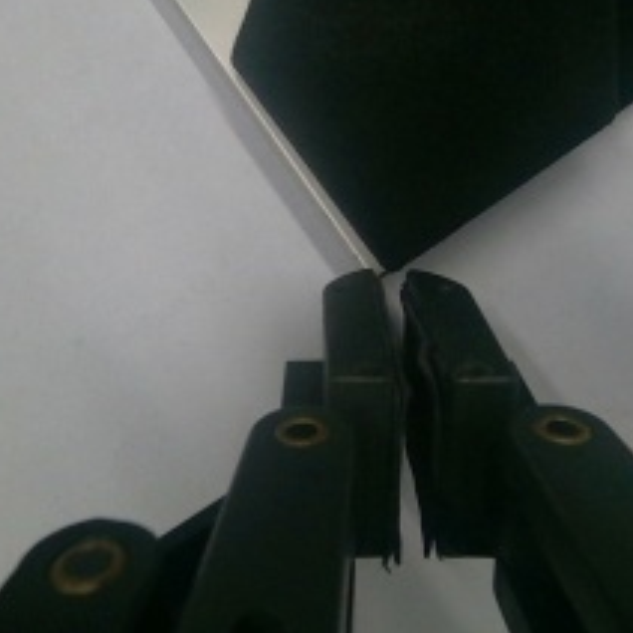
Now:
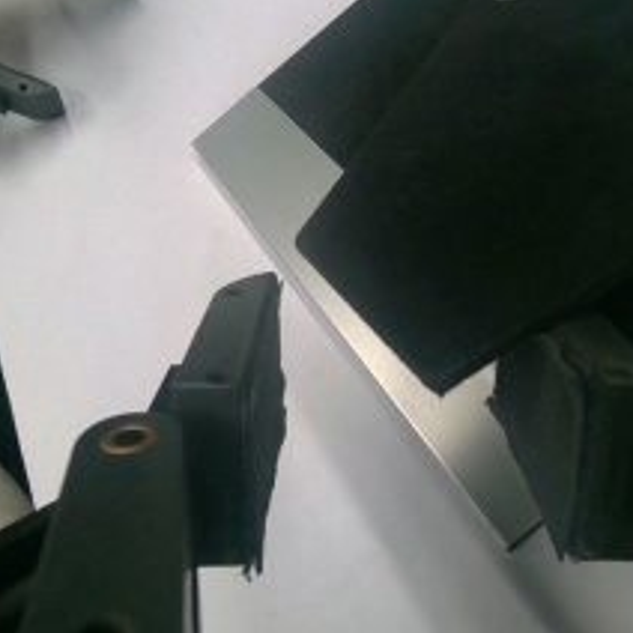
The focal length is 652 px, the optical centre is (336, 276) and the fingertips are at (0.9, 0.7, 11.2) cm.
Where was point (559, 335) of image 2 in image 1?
[576, 8]
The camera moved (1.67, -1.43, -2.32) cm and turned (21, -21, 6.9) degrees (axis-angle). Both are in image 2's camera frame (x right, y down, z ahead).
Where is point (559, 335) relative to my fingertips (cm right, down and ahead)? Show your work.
In image 1: (576, 8)
Lens distortion: small
Corrected for the turn = (576, 8) rotated by (-21, 21, -6.9) degrees = (837, 189)
Shift in x = 837 − 559 = 278 px
Pixels from centre = 837 − 336 = 501 px
Depth = (focal length × move right − pixels from centre × move ahead) / shift = (652 × 1.67 − 501 × (-2.32)) / 278 = (1088.84 − (-1162.32)) / 278 = 2251.16 / 278 = 8.1 cm
Right of the camera = (x − centre x) × depth / focal length = (559 − 336) × 8.1 / 652 = 2.8 cm
Down from the camera = (y − centre y) × depth / focal length = (335 − 276) × 8.1 / 652 = 0.7 cm
Offset = (right, down, depth) − fingertips = (2.8, 0.7, 8.1) − (0.9, 0.7, 11.2) = (1.9, 0.0, -3.1) cm
Would the fingertips close on that exact spot? maybe
